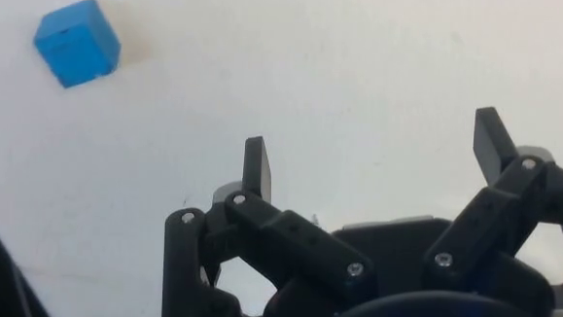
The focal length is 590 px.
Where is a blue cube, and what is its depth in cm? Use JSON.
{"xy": [77, 42], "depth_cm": 50.0}
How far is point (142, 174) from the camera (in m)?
0.664
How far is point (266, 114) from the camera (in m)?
0.622
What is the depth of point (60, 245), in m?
0.728
